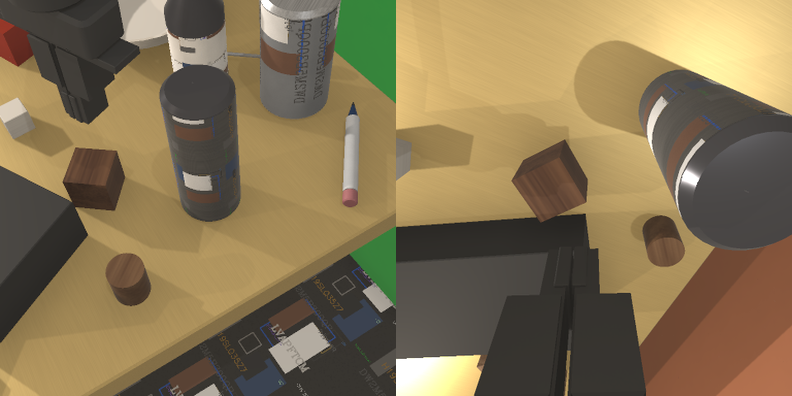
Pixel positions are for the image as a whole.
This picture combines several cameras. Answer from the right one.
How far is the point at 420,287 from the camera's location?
0.788ft

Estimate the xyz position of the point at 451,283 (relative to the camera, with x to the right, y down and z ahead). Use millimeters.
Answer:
(-110, 66, 238)

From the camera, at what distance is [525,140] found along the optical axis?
236mm

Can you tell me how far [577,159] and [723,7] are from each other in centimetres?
13.9

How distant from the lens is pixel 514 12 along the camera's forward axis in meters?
0.196

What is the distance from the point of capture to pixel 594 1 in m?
0.192

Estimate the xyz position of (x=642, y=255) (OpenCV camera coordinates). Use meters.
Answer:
(0.045, 0.053, 0.287)

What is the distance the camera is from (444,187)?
256 mm

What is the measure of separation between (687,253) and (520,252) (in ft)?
0.501

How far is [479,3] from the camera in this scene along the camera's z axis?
19.4 cm

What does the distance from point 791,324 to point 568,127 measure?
0.587 meters

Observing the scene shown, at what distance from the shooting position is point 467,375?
38.0cm

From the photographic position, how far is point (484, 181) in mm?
253

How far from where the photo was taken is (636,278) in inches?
11.84

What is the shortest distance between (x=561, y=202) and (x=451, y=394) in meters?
0.350

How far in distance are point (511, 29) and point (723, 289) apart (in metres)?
0.772

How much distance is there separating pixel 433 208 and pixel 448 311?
0.285ft

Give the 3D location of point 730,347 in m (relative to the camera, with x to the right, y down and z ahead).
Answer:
(0.305, 0.336, 0.690)
